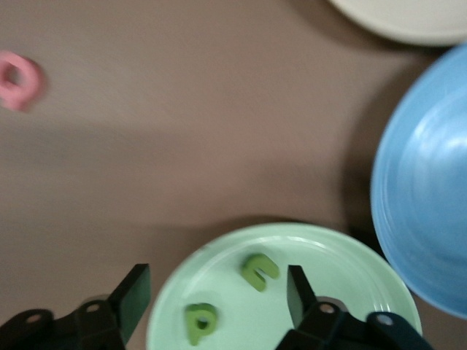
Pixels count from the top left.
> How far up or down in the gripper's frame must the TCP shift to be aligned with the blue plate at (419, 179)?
5.8 centimeters up
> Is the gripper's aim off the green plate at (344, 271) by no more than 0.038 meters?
No
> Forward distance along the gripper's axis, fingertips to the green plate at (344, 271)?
4.5 centimeters
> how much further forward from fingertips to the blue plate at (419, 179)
3.8 centimeters
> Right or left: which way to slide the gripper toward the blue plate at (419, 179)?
Right
